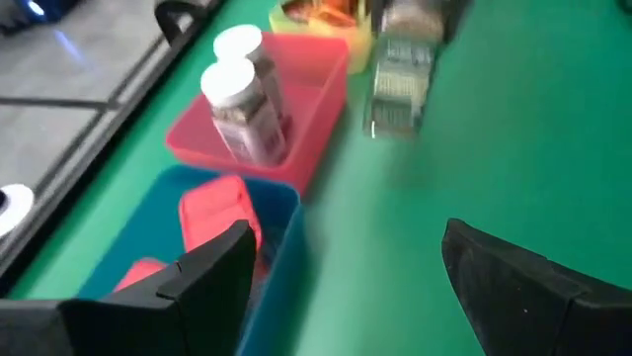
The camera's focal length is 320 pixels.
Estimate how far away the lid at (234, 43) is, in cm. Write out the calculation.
Actual size ≈ 4.7 cm
Opposite edges: (213, 43), (262, 43)
Size in pixels = 262 − 213 = 49 px
Distance from the camera = focal length × actual size ÷ size in pixels = 320 × 4.7 ÷ 49 = 30.7 cm
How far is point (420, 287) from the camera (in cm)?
25.8
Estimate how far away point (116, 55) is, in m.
2.463
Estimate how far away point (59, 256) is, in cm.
32.5
